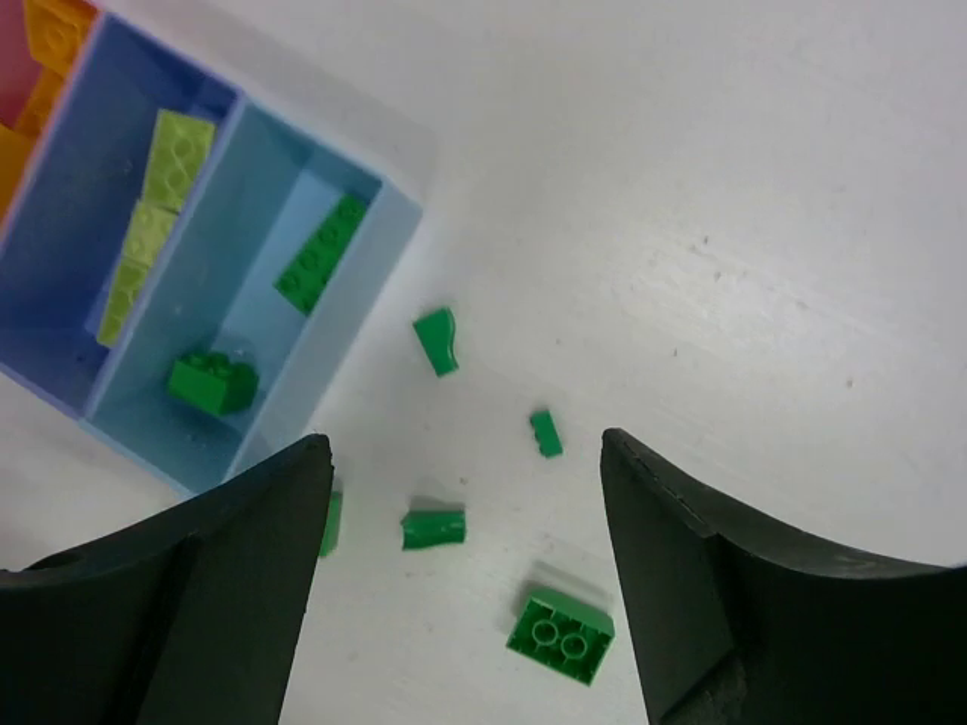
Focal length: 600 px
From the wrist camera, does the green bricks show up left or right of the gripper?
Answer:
Right, as far as I can tell.
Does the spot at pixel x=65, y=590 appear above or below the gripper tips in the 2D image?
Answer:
The spot at pixel x=65, y=590 appears below the gripper tips in the 2D image.
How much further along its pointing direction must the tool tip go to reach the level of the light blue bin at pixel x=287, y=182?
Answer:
20 centimeters along the approach axis.
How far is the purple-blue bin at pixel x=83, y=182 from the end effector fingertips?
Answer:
Roughly 26 centimeters.
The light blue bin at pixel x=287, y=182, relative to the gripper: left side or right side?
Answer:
Left, no doubt.
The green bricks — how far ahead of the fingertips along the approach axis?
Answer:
1 centimeter along the approach axis.
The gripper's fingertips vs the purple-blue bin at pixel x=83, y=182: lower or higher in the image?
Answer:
In the image, the gripper's fingertips appear lower than the purple-blue bin at pixel x=83, y=182.
